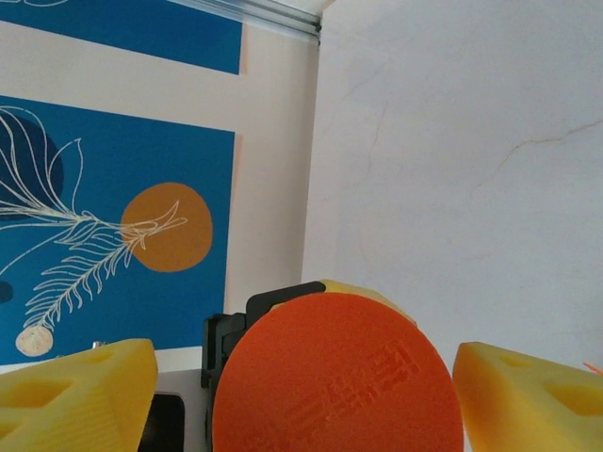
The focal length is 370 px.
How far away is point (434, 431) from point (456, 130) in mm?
392

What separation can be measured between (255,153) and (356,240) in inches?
11.44

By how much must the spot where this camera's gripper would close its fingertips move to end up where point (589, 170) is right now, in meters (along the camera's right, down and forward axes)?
(0.226, -0.077, 0.194)

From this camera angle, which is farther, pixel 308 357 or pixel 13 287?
pixel 13 287

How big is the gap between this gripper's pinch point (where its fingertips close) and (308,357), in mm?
21

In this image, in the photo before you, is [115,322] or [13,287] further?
[115,322]

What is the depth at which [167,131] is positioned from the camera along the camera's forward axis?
652 millimetres

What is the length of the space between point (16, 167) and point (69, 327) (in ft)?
0.88

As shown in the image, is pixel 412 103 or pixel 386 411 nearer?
pixel 386 411

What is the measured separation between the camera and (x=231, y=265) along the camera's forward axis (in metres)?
0.72

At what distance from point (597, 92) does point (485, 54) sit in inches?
4.81

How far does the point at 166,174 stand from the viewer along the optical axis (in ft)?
2.15

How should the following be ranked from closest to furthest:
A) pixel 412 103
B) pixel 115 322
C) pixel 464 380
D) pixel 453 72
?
pixel 464 380
pixel 453 72
pixel 412 103
pixel 115 322

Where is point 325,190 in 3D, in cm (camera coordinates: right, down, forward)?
(4.5, -6.1, 64.5)

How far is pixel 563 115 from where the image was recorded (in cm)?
30.6

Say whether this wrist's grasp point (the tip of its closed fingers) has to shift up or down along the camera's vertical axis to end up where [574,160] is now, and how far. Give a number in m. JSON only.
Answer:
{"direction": "up", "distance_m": 0.087}

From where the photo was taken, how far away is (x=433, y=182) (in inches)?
16.84

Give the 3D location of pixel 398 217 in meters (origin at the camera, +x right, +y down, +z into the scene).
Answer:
(0.127, -0.010, 0.478)

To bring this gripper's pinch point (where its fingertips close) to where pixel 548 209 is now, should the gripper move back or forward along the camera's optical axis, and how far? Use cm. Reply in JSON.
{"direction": "forward", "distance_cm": 21.9}

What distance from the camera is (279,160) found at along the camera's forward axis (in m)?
0.75

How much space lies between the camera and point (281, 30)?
728 mm

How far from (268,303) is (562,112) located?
0.995ft

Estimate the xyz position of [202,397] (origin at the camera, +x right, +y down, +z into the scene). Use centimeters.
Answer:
(-4.6, 8.0, 17.2)

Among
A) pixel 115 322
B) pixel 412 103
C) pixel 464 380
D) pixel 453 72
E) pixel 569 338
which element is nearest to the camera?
pixel 464 380

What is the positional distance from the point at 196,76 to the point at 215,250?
0.32m

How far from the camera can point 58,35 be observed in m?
0.57

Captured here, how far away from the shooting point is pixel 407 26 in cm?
47.9
